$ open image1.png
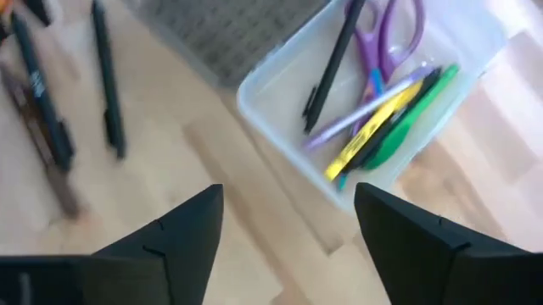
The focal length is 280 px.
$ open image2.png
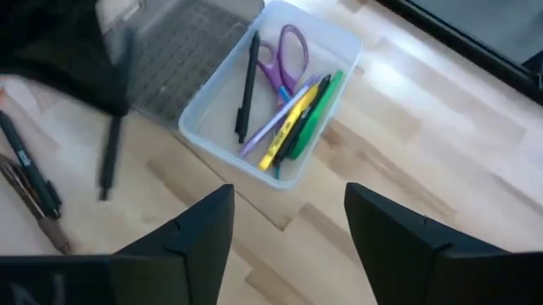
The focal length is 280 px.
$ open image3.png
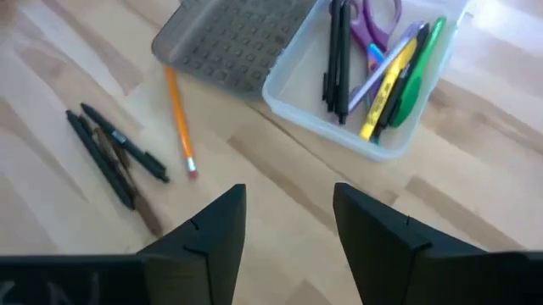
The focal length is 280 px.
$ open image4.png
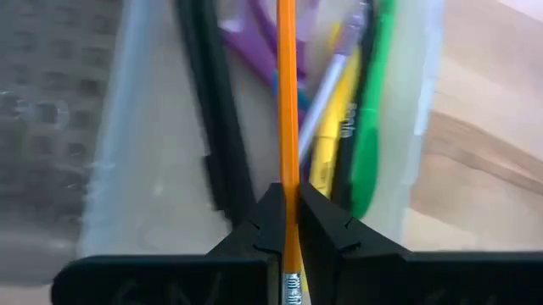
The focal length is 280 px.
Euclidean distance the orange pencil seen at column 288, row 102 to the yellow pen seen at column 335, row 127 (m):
0.044
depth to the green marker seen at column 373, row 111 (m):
0.146
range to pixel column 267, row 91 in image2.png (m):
0.337
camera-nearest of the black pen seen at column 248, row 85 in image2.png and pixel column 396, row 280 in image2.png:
pixel column 396, row 280 in image2.png
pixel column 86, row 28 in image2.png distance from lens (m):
0.163
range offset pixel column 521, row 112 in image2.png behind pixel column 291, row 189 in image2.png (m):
0.066
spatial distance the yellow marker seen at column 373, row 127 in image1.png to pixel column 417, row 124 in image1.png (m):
0.055
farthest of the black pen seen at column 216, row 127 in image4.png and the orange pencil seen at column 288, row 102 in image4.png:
black pen
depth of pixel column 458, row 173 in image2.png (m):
0.321
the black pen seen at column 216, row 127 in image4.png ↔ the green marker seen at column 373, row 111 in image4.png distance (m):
0.082
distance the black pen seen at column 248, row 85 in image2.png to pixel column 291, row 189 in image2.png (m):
0.130
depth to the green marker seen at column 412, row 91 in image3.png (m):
0.256
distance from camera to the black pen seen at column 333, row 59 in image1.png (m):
0.238
